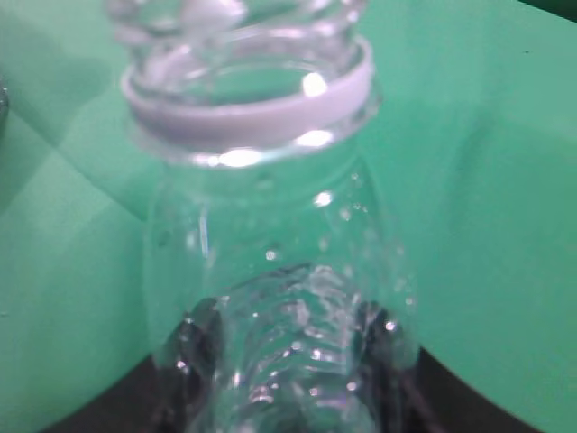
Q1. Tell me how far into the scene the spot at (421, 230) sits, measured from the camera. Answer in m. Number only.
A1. 0.240

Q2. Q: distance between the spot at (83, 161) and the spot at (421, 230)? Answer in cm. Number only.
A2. 20.0

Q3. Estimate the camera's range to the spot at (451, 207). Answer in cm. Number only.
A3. 24.8

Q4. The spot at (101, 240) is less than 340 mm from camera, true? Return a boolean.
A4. true

